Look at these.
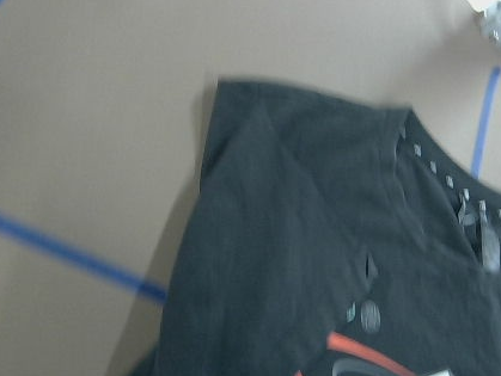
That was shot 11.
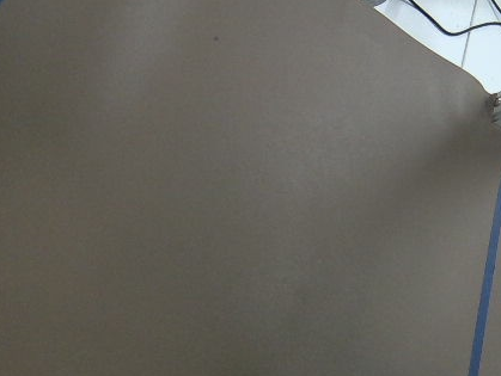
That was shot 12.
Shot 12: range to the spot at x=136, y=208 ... 32.8 cm
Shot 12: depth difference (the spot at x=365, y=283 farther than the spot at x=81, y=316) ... 8.2 cm
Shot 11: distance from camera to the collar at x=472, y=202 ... 48.3 cm
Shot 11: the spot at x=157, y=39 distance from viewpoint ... 41.6 cm
